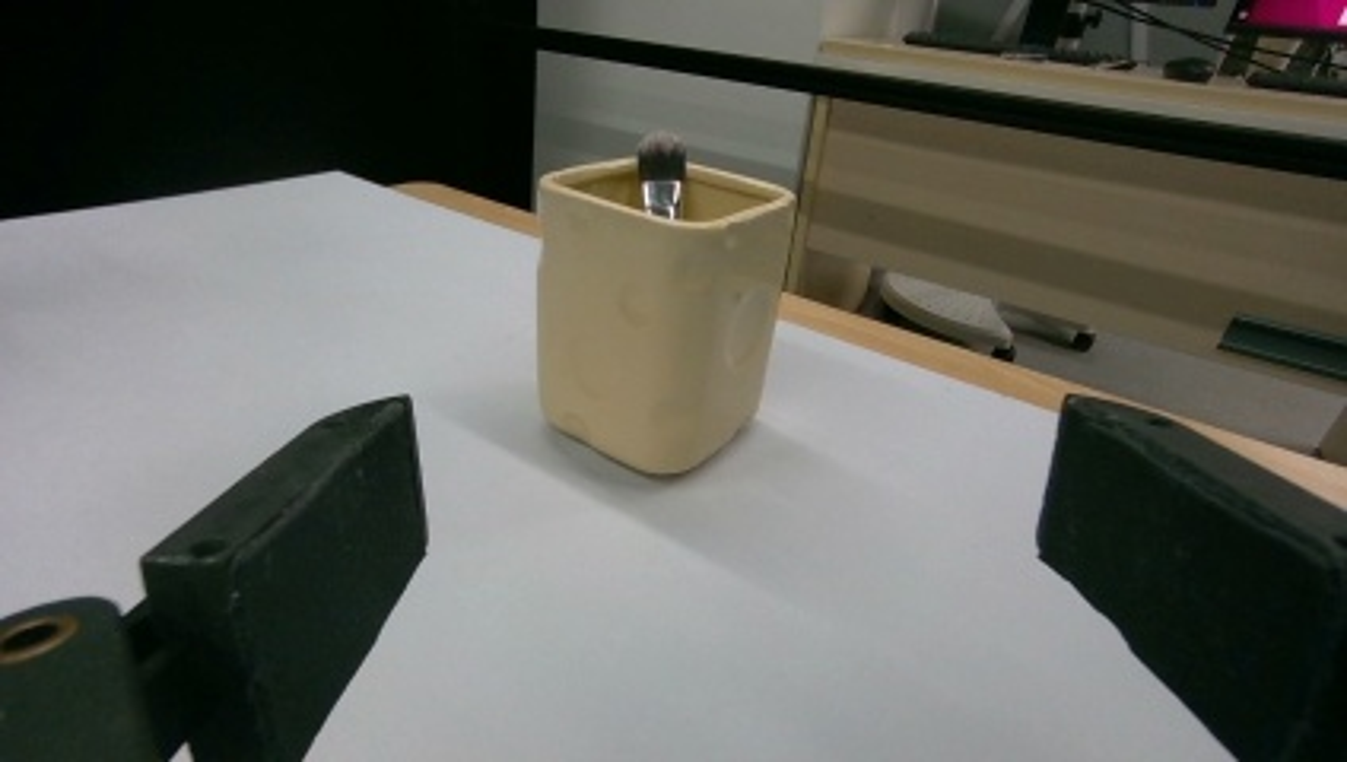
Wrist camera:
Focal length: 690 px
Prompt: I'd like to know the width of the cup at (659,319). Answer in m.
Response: Looks like 0.095 m.

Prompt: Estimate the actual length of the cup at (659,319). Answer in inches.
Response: It's about 5.6 in long.

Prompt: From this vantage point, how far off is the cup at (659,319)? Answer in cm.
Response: 24.0 cm.

